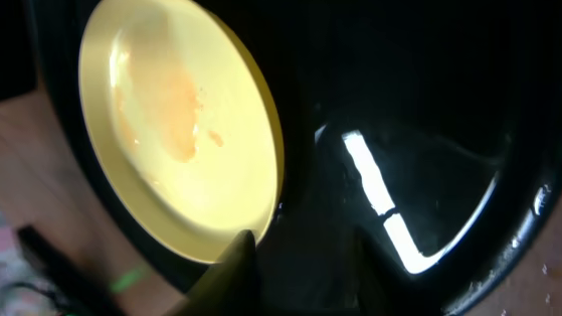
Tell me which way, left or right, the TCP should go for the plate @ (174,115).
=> left
